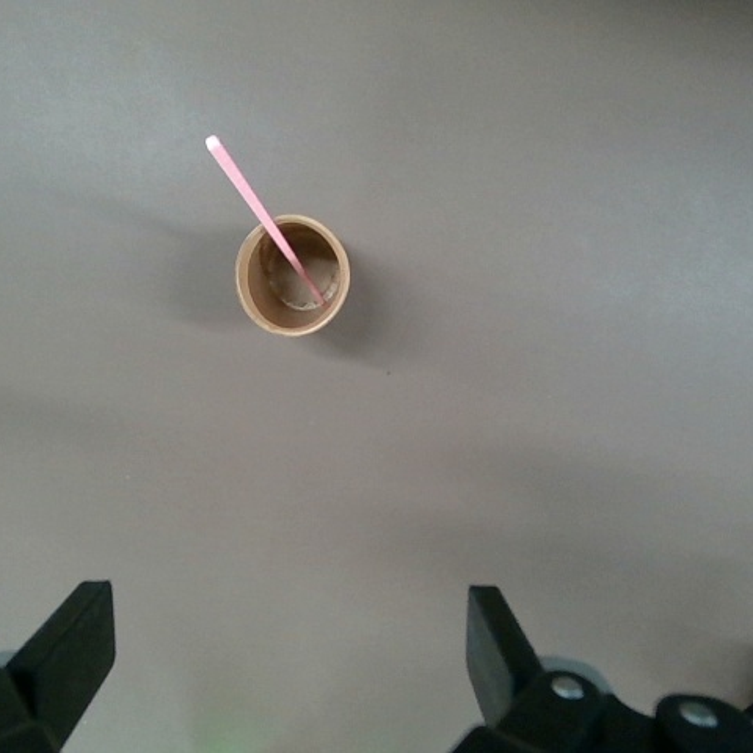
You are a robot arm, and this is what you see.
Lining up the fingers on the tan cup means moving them 3.0cm left and 9.3cm up.
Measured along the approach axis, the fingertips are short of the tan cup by 38.7cm.
